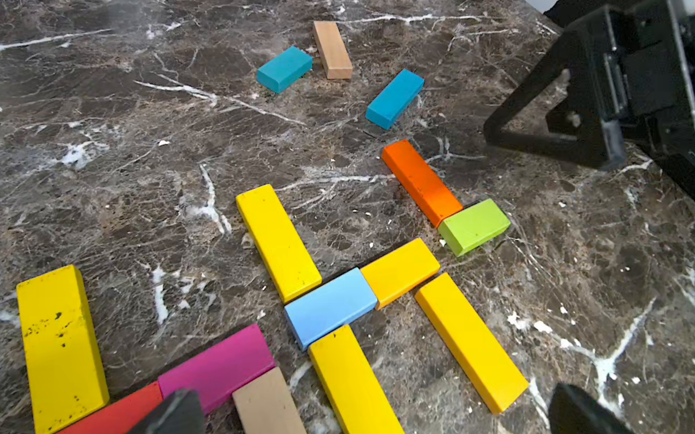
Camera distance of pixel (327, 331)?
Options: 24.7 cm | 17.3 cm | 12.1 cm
24.7 cm

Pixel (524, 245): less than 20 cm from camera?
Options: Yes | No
No

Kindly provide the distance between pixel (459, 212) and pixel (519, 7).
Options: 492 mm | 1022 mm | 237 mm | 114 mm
492 mm

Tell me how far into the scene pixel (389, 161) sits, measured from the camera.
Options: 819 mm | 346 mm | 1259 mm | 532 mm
346 mm

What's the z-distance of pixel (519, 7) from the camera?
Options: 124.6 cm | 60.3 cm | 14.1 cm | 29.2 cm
60.3 cm

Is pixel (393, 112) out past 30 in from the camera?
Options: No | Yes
No

